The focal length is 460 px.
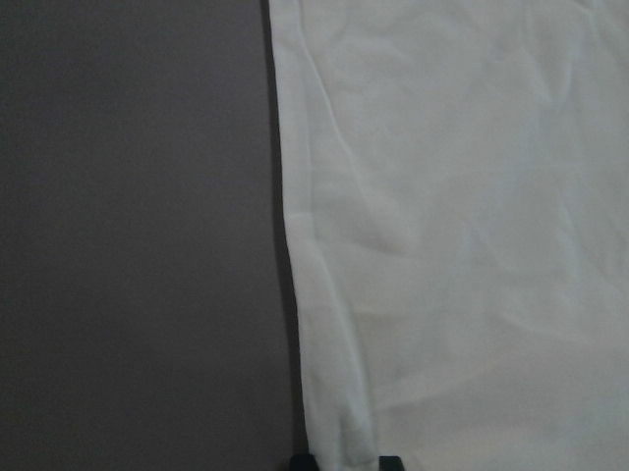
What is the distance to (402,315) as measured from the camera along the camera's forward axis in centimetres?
16.4

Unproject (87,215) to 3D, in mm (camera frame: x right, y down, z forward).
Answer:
(-74, -7, 149)

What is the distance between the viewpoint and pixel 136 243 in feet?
0.496

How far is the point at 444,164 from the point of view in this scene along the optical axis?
171 mm

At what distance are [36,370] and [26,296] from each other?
24 millimetres

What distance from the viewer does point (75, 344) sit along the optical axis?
0.147 meters

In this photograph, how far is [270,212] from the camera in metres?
0.159

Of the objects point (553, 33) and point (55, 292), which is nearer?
point (55, 292)

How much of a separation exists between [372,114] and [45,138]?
0.111m

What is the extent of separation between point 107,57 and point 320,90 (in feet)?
0.237

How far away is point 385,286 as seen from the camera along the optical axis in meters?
0.165

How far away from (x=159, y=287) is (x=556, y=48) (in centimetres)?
17.6

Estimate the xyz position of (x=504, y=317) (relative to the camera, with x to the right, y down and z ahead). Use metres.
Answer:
(0.071, 0.030, 0.172)

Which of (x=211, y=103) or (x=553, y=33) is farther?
(x=553, y=33)

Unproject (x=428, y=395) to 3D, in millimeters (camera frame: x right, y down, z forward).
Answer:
(41, 57, 164)

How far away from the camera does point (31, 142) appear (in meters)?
0.147

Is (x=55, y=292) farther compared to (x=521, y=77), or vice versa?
(x=521, y=77)

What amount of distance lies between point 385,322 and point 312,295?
2.9cm

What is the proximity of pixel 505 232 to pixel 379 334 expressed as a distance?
6.2cm

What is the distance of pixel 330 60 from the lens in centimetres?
16.4

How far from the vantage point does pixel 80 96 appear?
15.0 centimetres
